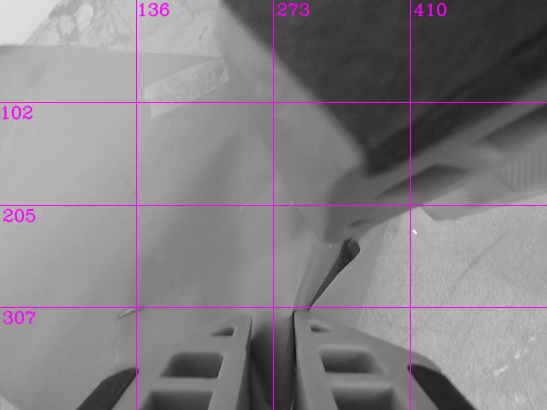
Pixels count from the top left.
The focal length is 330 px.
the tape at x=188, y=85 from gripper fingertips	12.5 cm
